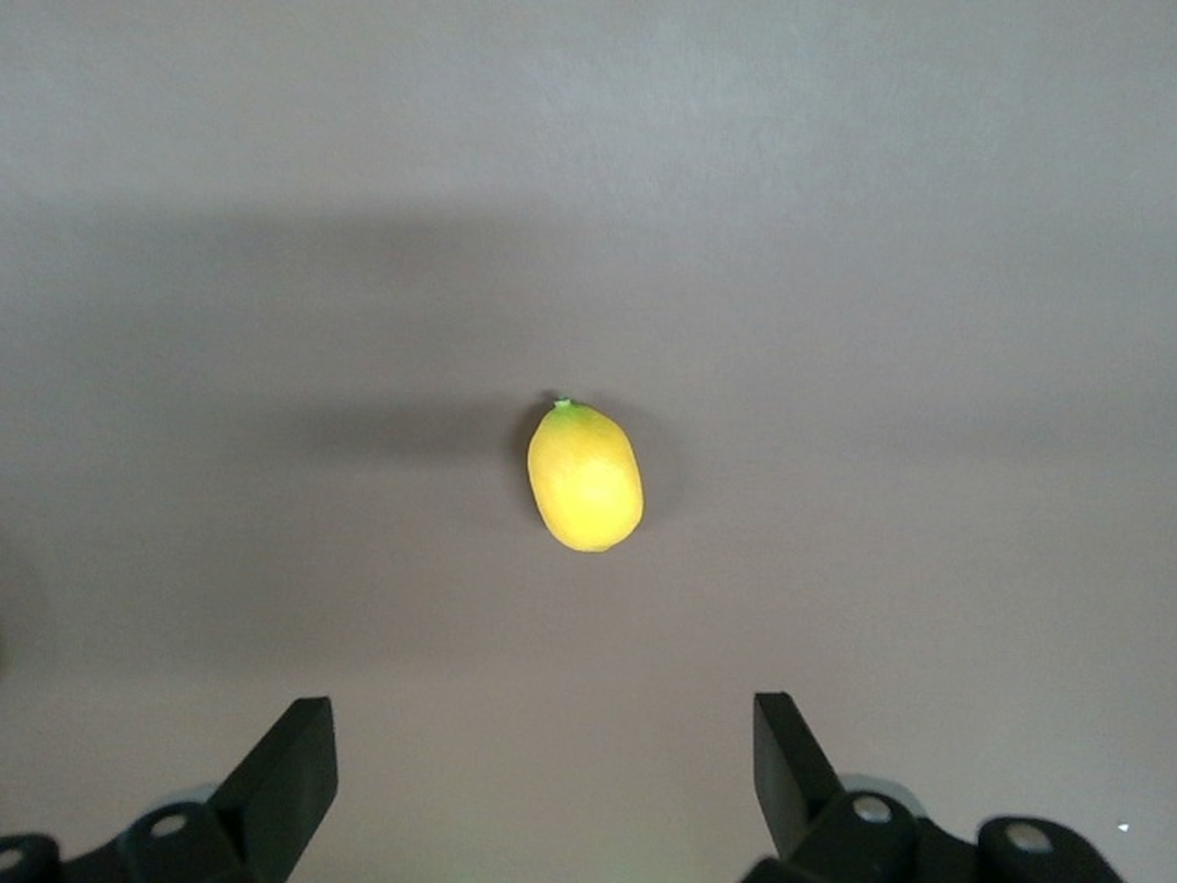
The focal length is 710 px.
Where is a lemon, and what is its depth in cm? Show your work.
Location: (582, 464)
Edge pixels: (563, 400), (605, 549)
Size in the image = sqrt((605 - 563)^2 + (549 - 400)^2) = 155 px
Physical size ≈ 8.5 cm
Depth = focal length * physical size / size in the image = 710 * 8.5 / 155 = 38.9 cm
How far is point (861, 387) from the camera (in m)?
0.424
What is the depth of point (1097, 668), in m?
0.513
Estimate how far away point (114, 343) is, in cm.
39.1
